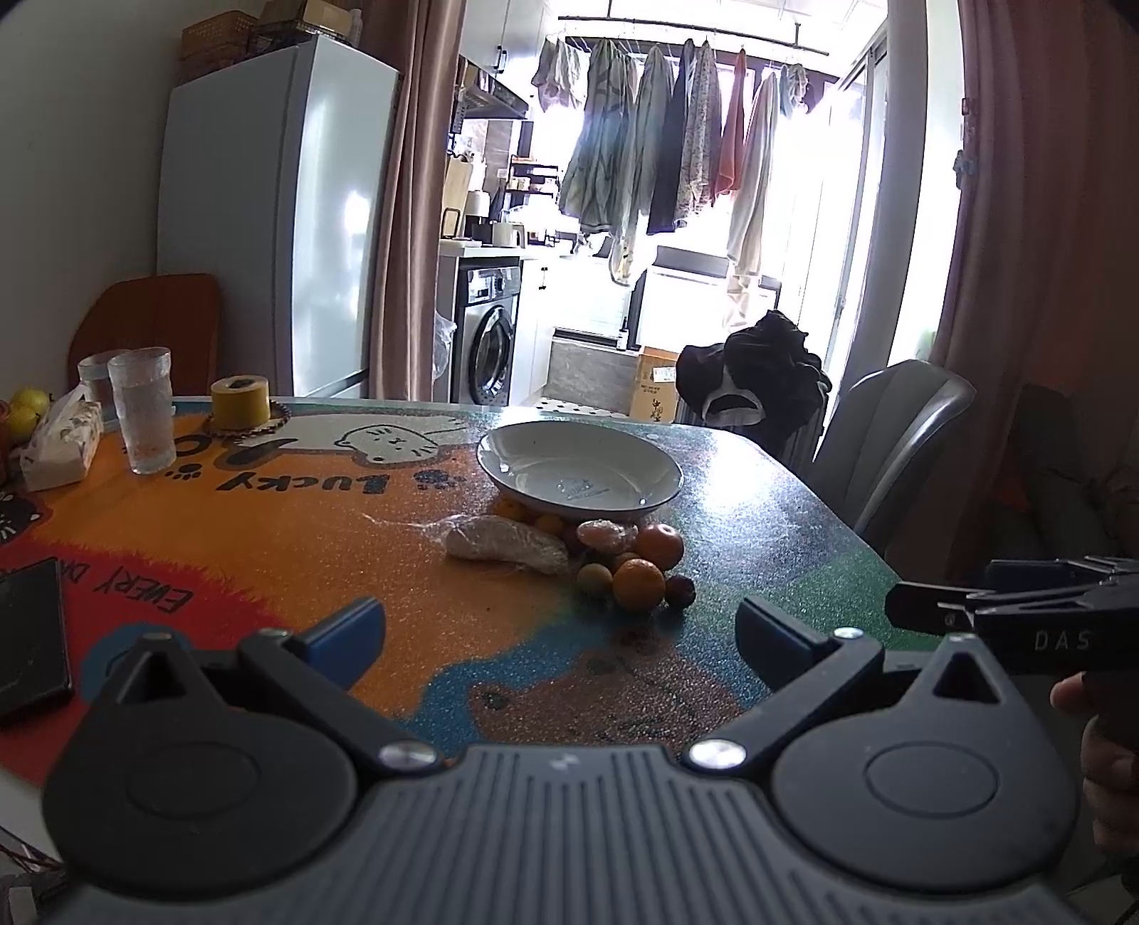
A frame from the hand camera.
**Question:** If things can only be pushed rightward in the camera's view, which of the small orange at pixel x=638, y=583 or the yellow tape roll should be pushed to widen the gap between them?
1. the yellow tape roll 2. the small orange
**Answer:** 2

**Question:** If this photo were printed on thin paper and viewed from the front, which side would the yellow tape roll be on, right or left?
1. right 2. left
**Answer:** 2

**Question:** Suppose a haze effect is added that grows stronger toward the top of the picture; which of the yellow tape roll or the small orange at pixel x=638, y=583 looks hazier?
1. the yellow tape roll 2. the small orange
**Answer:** 1

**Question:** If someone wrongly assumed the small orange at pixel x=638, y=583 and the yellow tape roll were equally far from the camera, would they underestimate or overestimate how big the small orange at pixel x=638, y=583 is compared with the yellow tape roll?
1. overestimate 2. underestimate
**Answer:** 1

